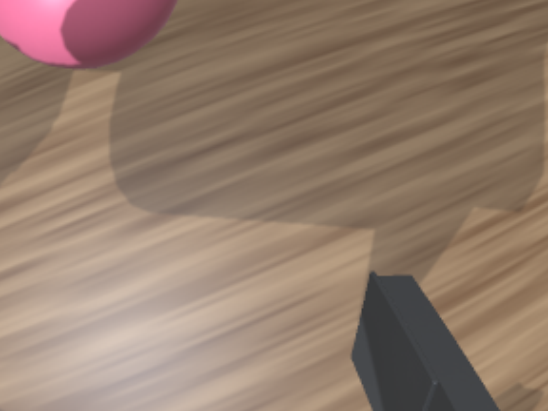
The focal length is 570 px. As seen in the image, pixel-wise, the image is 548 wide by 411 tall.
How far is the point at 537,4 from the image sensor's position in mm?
147

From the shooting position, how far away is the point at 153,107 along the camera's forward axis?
0.121 meters

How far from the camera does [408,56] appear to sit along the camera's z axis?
0.441ft

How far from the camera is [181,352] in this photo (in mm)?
108

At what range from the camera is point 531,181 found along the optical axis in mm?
131

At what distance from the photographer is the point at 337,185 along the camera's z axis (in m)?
0.123

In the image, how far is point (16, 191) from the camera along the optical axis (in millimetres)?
112

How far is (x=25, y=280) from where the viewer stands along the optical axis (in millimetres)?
107
